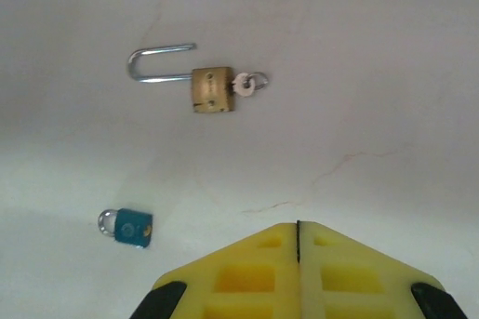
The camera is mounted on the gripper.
the small blue padlock at column 133, row 225, width
Report lengths in millimetres. Answer: 24 mm
Taking depth into account, what's the distance between the small blue padlock at column 133, row 225 and the brass padlock at column 214, row 86 (millimetres)? Answer: 121 mm
